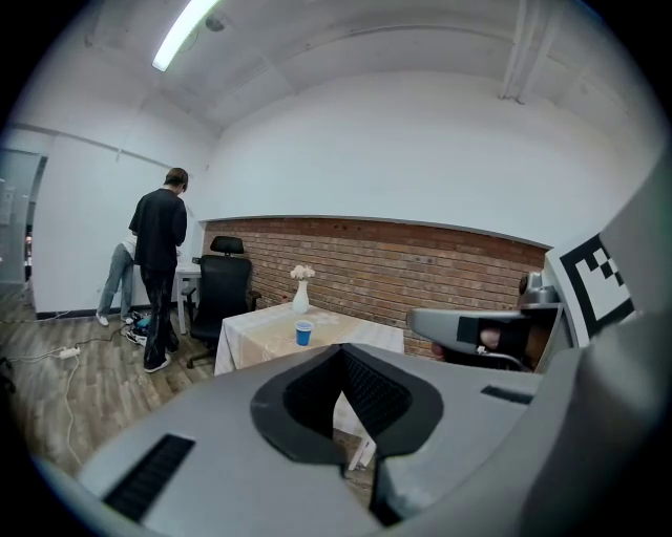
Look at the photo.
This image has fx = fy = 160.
**Question:** nearer the camera? point column 439, row 338 or point column 400, row 323
1: point column 439, row 338
2: point column 400, row 323
**Answer:** 1: point column 439, row 338

**Question:** what depth is point column 353, row 252 at
1: 2.492 m
2: 1.203 m
3: 0.280 m
4: 0.580 m
**Answer:** 2: 1.203 m

**Question:** Which of these is closer to the viewer: point column 314, row 284 or point column 218, row 365?
1: point column 314, row 284
2: point column 218, row 365
**Answer:** 2: point column 218, row 365

**Question:** How far does point column 399, row 216 lie from the point of view of this shot?
1: 0.951 m
2: 1.427 m
**Answer:** 1: 0.951 m

